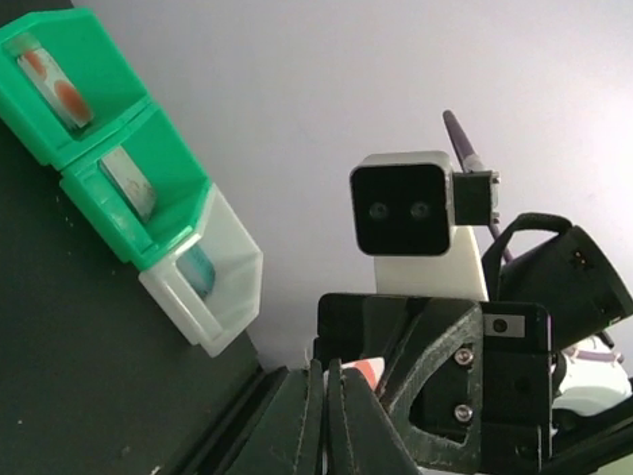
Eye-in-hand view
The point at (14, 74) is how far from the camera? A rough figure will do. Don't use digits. four hundred thirty-nine millimetres
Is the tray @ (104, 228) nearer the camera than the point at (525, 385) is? no
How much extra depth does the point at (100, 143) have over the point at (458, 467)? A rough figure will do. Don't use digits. two hundred ninety millimetres
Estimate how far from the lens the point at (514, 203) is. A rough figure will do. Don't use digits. seven hundred forty millimetres
